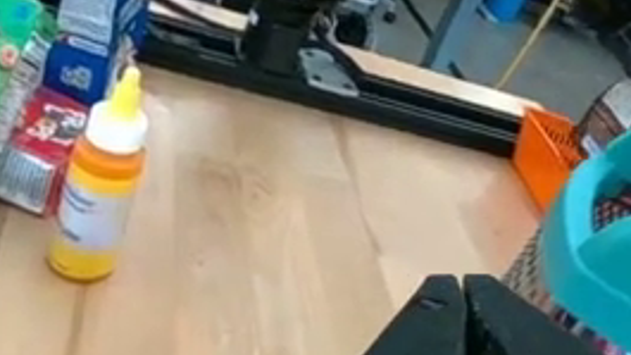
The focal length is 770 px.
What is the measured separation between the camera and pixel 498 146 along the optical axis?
76.8 centimetres

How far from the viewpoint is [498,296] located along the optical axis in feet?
0.312

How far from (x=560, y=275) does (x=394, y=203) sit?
0.391m

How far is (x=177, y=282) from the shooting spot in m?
0.445

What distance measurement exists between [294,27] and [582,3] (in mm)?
245

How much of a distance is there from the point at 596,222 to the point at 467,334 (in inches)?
7.79

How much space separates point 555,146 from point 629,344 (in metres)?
0.531

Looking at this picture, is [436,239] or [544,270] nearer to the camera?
[544,270]

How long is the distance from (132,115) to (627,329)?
25.5 cm

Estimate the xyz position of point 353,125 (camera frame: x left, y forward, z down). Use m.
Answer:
(-0.037, 0.709, -0.048)

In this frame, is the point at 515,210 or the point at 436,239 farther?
the point at 515,210

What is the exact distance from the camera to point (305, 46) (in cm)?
70.6

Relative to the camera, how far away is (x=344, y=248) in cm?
53.1

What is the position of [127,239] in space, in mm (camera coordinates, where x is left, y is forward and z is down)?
(109, 462, 36)

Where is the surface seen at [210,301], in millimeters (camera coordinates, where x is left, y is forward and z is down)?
(58, 440, 70)

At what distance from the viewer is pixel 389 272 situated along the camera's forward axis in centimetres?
52.8

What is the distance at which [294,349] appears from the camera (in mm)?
431

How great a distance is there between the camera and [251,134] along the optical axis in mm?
626

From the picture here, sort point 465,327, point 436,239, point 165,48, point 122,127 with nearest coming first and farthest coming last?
1. point 465,327
2. point 122,127
3. point 436,239
4. point 165,48

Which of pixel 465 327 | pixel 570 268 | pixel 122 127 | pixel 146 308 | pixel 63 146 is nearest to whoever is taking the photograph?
pixel 465 327

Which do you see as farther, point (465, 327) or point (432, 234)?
point (432, 234)

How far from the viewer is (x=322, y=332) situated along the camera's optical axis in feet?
1.480

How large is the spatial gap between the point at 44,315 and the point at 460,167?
431 mm
